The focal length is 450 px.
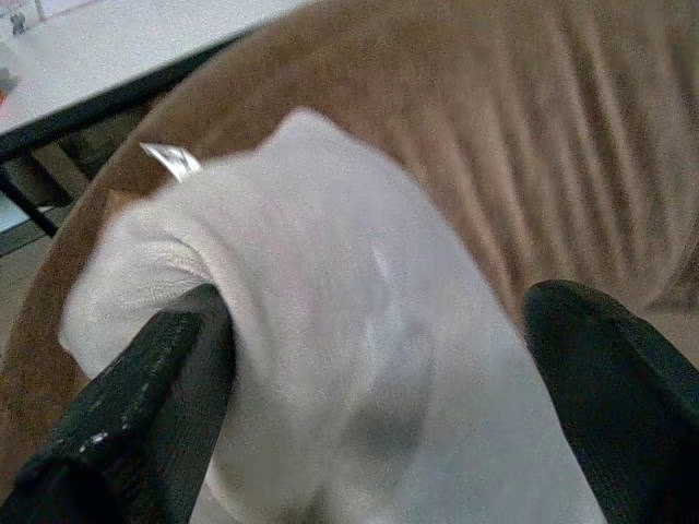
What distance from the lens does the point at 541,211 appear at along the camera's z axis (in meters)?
0.402

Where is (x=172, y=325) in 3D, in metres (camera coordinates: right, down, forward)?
(-0.030, 0.011, 0.076)

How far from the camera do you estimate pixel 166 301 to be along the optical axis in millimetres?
89

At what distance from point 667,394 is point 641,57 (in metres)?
0.412

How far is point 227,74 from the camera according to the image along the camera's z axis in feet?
1.196

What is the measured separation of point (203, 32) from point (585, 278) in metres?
0.442

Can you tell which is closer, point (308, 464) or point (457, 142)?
point (308, 464)

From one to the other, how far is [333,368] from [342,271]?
22 millimetres

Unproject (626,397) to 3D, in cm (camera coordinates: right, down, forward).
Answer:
(4.3, 2.1, 6.9)

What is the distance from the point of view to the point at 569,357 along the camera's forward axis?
85 millimetres

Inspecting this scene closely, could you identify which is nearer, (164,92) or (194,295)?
(194,295)

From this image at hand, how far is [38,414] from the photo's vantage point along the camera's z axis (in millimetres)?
261

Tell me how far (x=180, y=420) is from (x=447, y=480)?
8.0cm

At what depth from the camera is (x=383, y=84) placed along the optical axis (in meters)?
0.362

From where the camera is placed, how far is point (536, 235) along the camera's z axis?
0.409m

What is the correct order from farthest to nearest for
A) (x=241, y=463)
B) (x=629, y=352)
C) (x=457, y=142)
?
(x=457, y=142)
(x=241, y=463)
(x=629, y=352)

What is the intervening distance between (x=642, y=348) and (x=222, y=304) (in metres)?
0.072

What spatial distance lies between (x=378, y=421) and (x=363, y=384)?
1.2cm

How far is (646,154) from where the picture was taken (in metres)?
0.392

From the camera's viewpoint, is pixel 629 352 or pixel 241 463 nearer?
pixel 629 352

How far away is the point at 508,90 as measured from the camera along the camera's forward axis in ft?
1.227

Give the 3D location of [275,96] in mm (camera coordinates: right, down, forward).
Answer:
(-60, -131, 354)

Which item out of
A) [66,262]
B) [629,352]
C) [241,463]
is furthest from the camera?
[66,262]
